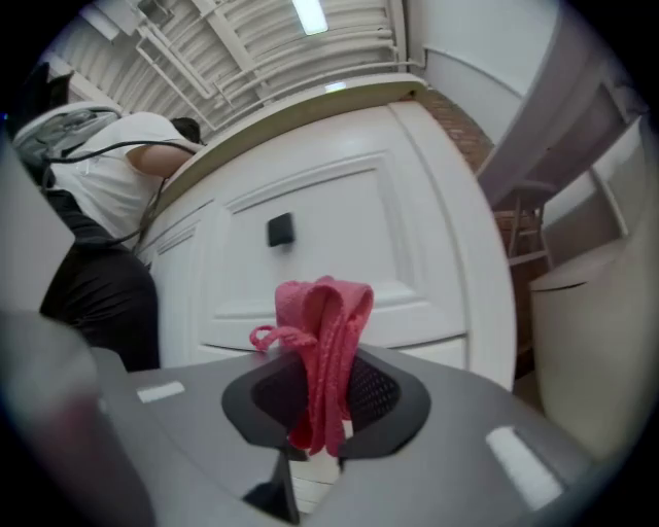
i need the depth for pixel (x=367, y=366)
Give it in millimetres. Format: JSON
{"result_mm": 71}
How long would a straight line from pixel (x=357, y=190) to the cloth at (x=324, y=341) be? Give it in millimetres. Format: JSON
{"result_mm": 137}
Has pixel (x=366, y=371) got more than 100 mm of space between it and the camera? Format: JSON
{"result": false}
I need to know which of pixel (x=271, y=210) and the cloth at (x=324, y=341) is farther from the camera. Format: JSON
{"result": "pixel (x=271, y=210)"}
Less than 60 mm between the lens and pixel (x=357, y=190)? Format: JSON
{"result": false}
